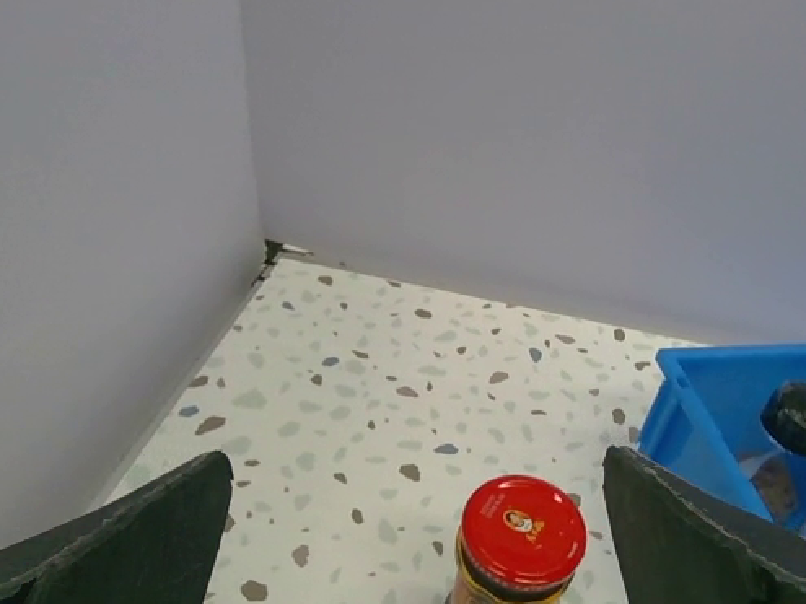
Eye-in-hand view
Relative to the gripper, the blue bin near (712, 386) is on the right.
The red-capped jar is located 19 cm from the end effector's fingertips.
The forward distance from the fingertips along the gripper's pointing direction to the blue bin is 24 cm.
